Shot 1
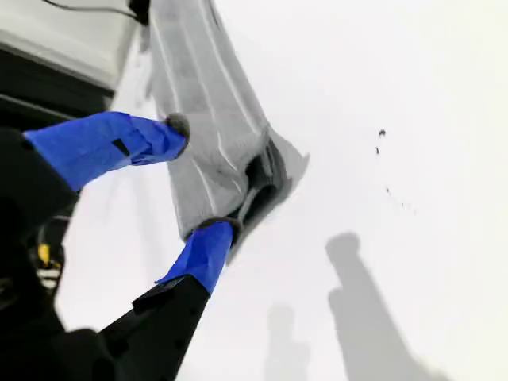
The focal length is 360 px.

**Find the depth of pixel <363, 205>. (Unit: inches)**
7.2 inches

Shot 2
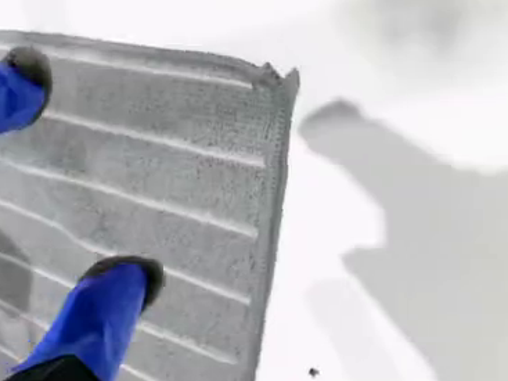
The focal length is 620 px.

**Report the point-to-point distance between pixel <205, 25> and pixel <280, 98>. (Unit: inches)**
1.3 inches

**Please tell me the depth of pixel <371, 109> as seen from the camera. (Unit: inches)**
7.0 inches

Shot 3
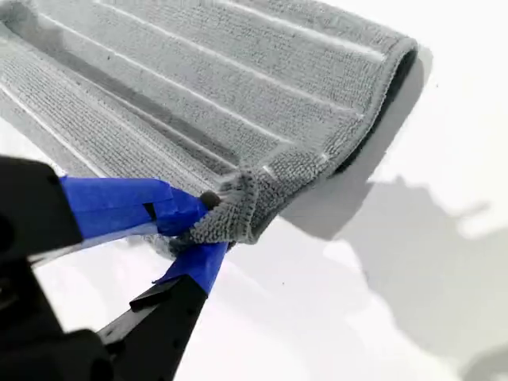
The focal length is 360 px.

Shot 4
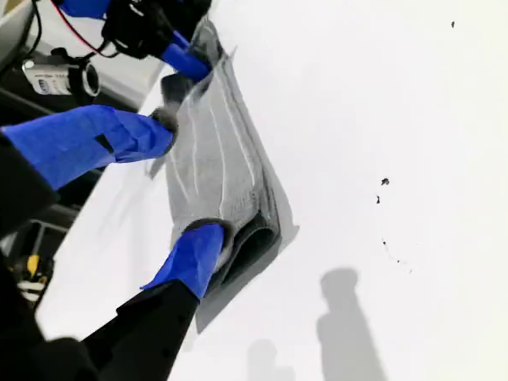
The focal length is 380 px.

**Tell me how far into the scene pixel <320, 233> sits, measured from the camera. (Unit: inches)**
7.8 inches

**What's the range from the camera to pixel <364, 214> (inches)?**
7.1 inches

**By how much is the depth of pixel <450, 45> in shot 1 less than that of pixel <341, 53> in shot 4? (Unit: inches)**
3.2 inches

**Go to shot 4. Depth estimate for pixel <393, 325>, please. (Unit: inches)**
5.7 inches

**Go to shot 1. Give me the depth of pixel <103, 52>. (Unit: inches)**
45.8 inches

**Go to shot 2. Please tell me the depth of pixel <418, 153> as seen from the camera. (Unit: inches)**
6.9 inches

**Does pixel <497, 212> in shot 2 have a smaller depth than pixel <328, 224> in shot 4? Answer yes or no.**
yes

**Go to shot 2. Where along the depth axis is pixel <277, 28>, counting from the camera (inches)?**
7.2 inches

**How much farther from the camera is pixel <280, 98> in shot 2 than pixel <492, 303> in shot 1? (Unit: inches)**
2.5 inches

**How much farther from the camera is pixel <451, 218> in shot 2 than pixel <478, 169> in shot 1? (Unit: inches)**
1.2 inches

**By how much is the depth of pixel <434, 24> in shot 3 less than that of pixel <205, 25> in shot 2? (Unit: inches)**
1.1 inches

